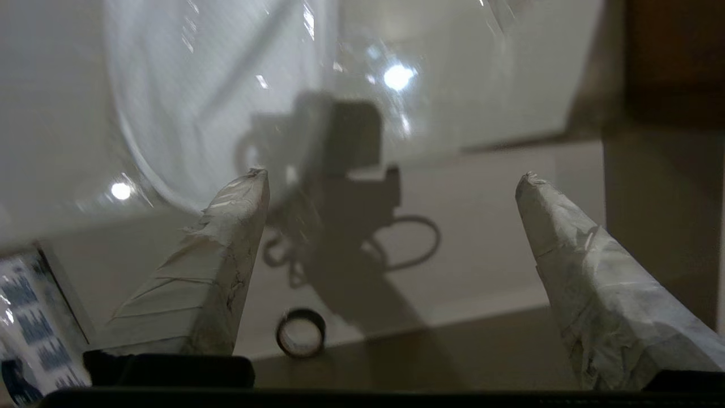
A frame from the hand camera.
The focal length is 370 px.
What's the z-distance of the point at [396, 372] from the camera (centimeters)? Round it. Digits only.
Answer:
44
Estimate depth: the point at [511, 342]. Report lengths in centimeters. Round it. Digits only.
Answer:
44
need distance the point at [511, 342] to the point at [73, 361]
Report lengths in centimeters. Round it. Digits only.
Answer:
54
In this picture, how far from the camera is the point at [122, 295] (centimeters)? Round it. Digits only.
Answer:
45
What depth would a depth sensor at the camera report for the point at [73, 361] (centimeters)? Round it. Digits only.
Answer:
45
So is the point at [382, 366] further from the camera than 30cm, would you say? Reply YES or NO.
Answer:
YES
